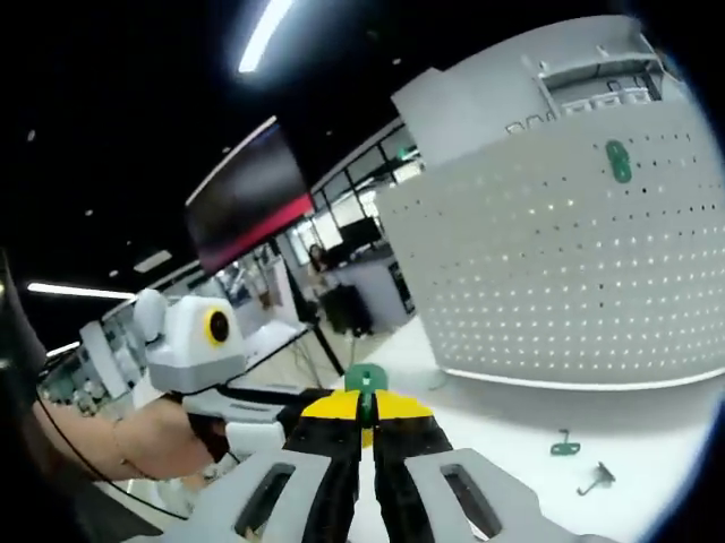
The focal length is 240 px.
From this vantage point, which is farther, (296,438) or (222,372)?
(222,372)

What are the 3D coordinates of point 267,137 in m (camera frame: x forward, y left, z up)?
(0.587, 0.298, 0.430)

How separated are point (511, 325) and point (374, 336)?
2.529 metres

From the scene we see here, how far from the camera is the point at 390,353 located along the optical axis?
2.057 ft

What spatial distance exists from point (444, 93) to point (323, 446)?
3110 mm

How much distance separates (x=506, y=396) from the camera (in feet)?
1.042

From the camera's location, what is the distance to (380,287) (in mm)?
2633

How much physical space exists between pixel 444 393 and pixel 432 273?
9.06 inches

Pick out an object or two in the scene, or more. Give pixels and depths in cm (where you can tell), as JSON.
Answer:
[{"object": "bench", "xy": [499, 424], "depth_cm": 27.5}, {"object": "pegboard", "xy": [566, 283], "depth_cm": 21.8}, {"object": "grey metal hook", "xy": [600, 479]}, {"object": "green clip", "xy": [565, 447]}]

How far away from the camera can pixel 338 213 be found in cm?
531.2

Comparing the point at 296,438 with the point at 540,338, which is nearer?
the point at 296,438

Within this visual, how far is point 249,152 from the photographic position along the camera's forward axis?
2.018 feet

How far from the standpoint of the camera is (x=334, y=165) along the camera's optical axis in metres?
4.617

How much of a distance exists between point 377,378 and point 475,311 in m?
0.270

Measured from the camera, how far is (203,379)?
12.1 cm

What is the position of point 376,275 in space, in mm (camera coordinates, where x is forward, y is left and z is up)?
(2591, -106, 48)

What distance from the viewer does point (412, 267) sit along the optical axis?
401 mm
